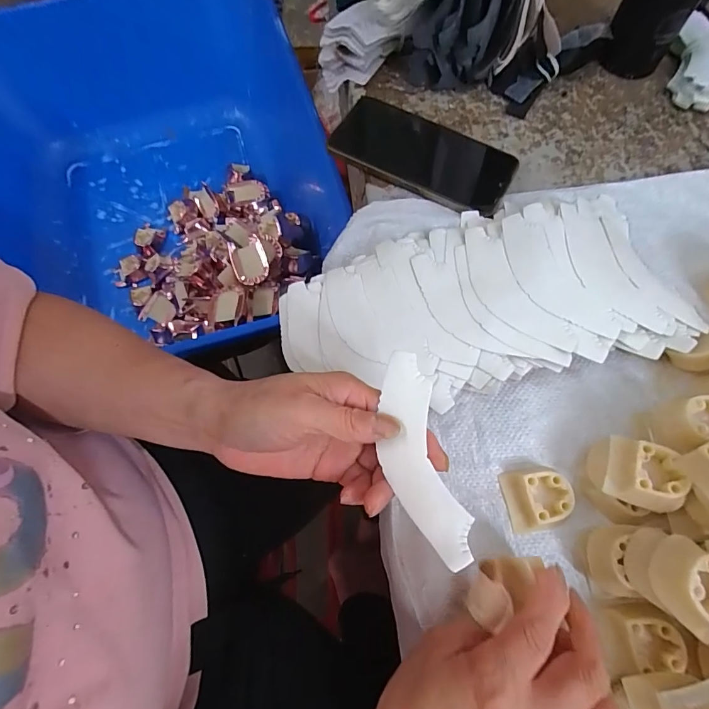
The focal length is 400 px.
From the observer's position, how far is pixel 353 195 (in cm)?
43.7

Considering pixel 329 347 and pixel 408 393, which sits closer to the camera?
pixel 408 393

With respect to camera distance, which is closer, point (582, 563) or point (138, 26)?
point (582, 563)

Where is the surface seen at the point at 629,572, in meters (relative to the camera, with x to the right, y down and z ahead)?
(0.158, 0.125, 0.220)

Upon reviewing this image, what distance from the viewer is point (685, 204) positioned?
1.118 feet

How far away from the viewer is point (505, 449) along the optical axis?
27.3 centimetres

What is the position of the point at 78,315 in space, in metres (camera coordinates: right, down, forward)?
(-0.184, -0.026, 0.286)

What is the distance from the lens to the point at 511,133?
1.271ft

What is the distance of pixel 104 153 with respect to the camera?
71.4 centimetres

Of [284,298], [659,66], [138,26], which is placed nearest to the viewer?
[284,298]

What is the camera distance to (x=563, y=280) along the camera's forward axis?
285mm

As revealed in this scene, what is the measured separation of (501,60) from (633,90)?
0.507 feet

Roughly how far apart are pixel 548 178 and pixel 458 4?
0.576 ft

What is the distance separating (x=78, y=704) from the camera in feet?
0.69

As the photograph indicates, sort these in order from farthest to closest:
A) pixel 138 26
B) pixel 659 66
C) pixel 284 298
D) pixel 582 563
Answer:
pixel 138 26
pixel 659 66
pixel 284 298
pixel 582 563

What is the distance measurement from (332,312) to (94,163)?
647 millimetres

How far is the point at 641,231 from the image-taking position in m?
0.34

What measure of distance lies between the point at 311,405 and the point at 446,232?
0.631 ft

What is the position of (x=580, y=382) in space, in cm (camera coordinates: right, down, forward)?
(17.0, 2.1, 29.0)

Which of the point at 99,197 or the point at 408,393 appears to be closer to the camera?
the point at 408,393

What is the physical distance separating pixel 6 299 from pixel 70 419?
3.22 inches

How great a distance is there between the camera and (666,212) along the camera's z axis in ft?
1.12

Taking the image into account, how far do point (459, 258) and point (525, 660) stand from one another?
25.2 cm
